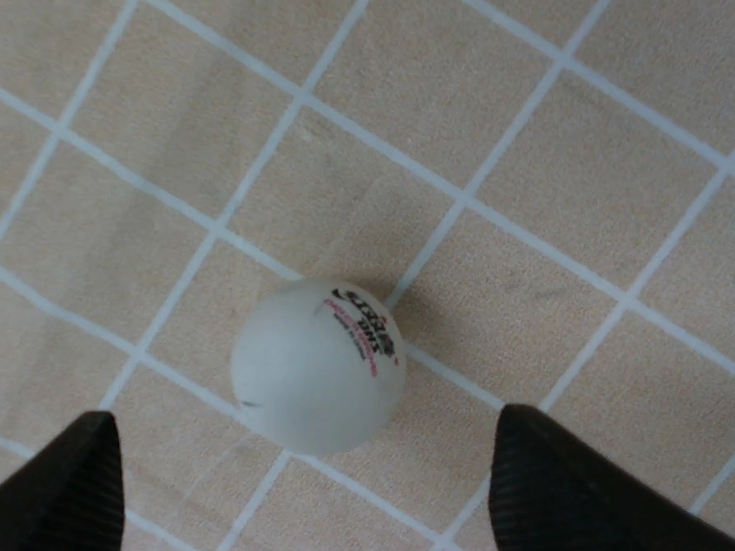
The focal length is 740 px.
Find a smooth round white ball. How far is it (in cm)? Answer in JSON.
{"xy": [319, 348], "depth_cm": 15.4}
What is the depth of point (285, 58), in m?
0.18
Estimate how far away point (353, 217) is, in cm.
18.7
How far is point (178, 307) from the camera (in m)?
0.19
